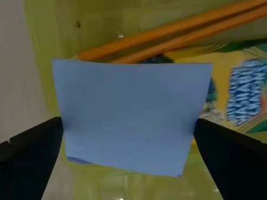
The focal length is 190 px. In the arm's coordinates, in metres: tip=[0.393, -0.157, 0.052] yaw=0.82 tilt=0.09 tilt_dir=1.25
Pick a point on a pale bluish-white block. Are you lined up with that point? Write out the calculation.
Pale bluish-white block: at (131, 114)
Spot straight below the gripper: (132, 129)
Offset right in the picture ≈ 0.000 m
Offset up in the picture ≈ 0.011 m
Picture right, in the arm's axes = (cos(yaw), sin(yaw)) = (cos(0.82), sin(0.82)) = (0.682, 0.731)
Picture up, in the arm's axes = (-sin(yaw), cos(yaw)) = (-0.731, 0.682)
Move = offset right * picture right + offset up * picture up = 0.000 * (0.682, 0.731) + 0.011 * (-0.731, 0.682) = (-0.008, 0.008) m
New position = tip + move = (0.393, -0.157) + (-0.008, 0.008) = (0.385, -0.149) m
Length of the move = sqrt((-0.008)^2 + 0.008^2) = 0.011 m
Lined up (within 0.02 m)? 0.011 < 0.02, so yes
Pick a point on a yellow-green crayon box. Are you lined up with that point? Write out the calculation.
Yellow-green crayon box: at (246, 100)
Spot straight below the gripper: (132, 129)
Offset right in the picture ≈ 0.097 m
Offset up in the picture ≈ 0.003 m
Picture right, in the arm's axes = (cos(yaw), sin(yaw)) = (cos(0.82), sin(0.82)) = (0.682, 0.731)
Picture up, in the arm's axes = (-sin(yaw), cos(yaw)) = (-0.731, 0.682)
Move = offset right * picture right + offset up * picture up = 0.097 * (0.682, 0.731) + 0.003 * (-0.731, 0.682) = (0.064, 0.073) m
New position = tip + move = (0.393, -0.157) + (0.064, 0.073) = (0.457, -0.084) m
Length of the move = sqrt(0.064^2 + 0.073^2) = 0.097 m
Lined up (within 0.02 m)? 0.097 >= 0.02, so no
